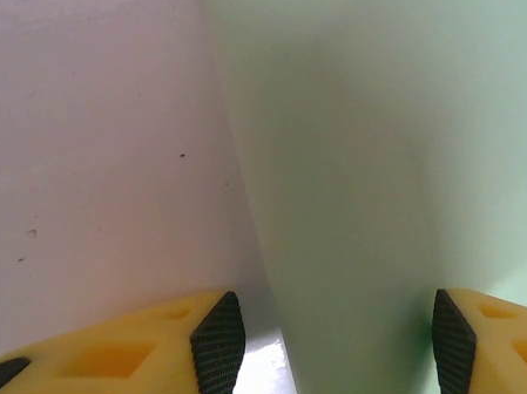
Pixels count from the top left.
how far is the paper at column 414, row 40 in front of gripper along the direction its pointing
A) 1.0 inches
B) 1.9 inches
A) 1.0 inches
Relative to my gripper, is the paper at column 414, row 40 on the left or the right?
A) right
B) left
A) right
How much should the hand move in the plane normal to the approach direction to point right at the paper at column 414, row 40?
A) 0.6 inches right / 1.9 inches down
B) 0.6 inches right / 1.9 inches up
B) 0.6 inches right / 1.9 inches up
